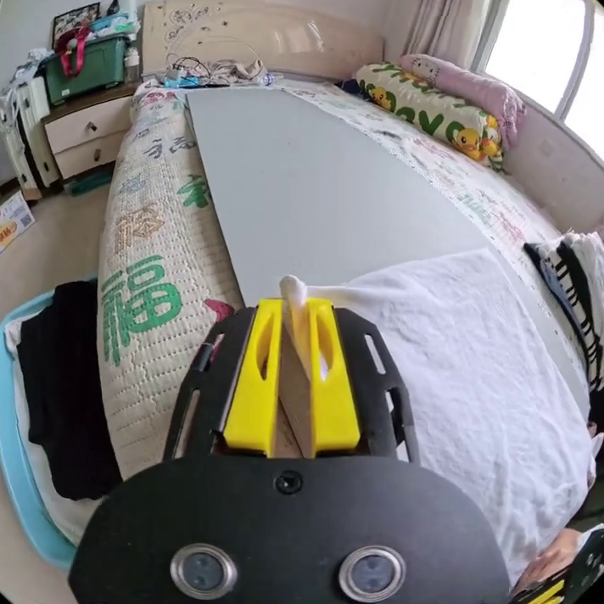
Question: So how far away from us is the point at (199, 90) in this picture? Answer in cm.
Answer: roughly 115.6 cm

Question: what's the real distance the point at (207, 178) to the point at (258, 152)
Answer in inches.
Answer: roughly 8.3 in

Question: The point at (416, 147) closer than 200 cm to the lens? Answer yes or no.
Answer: yes

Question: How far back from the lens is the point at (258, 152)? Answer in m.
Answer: roughly 0.601 m

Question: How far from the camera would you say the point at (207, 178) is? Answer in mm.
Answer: roughly 483 mm

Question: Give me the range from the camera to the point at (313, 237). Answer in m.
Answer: roughly 0.426 m

